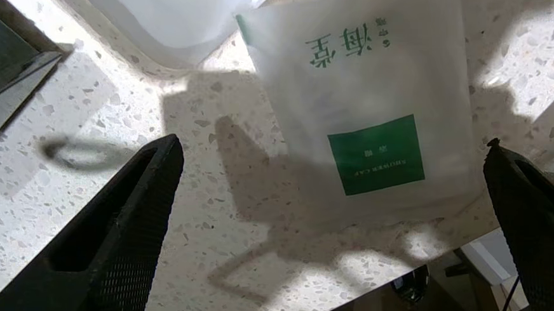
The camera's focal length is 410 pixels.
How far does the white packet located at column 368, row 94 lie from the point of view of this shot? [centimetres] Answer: Looking through the camera, the white packet located at column 368, row 94 is about 13.2 cm away.
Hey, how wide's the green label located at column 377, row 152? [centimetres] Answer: A gripper closing on the green label located at column 377, row 152 needs an opening of about 2.9 cm.
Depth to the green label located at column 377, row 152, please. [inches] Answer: The green label located at column 377, row 152 has a depth from the camera of 5.6 in.
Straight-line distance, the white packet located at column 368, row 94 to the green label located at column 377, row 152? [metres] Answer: The straight-line distance between the white packet located at column 368, row 94 and the green label located at column 377, row 152 is 0.022 m.
